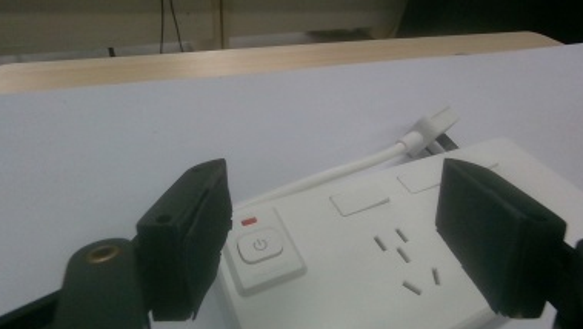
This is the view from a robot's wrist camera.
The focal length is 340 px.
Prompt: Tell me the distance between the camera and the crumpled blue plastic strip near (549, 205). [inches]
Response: Not found

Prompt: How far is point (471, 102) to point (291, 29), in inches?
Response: 51.3

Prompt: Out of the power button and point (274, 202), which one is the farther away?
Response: point (274, 202)

